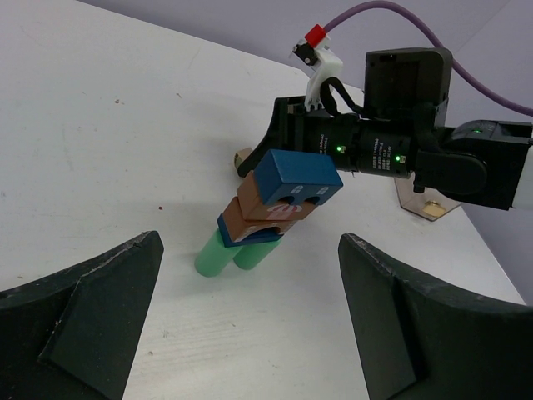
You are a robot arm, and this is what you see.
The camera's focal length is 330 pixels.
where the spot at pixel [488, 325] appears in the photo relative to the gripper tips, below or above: below
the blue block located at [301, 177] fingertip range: 0.09 m
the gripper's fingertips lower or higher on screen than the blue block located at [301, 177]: lower
